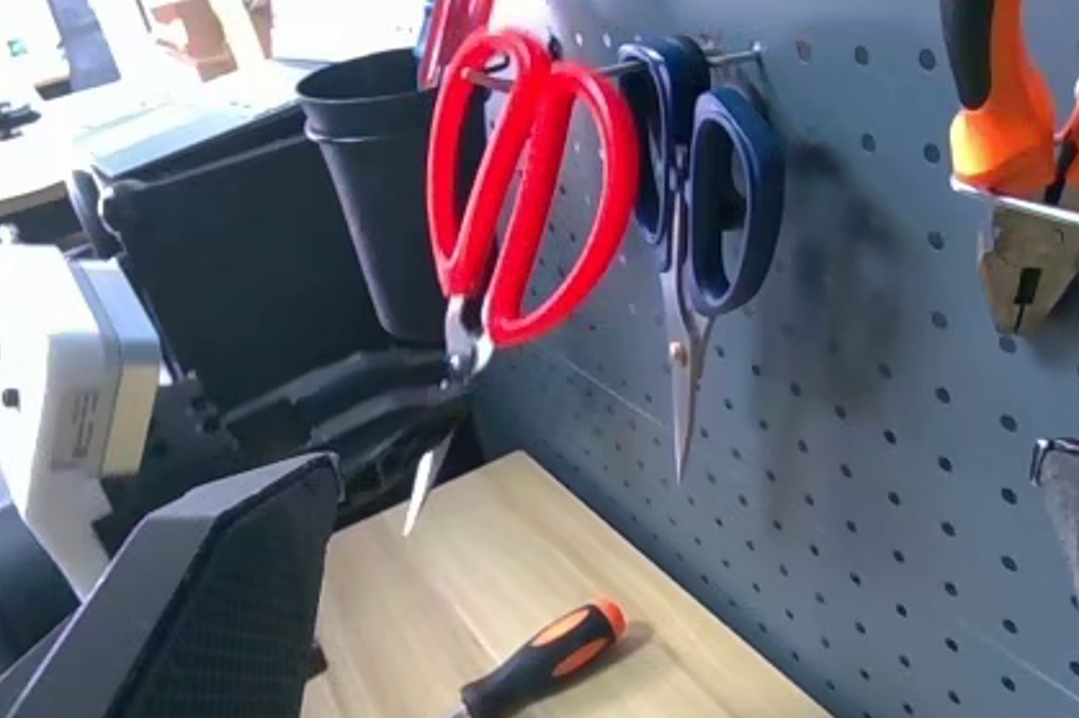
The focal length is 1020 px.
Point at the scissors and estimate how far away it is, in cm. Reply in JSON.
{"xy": [542, 99], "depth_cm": 30.1}
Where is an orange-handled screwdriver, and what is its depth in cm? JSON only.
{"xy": [570, 642], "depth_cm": 47.2}
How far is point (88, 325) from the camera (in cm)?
20.5
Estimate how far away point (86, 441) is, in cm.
21.4
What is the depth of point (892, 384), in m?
0.313
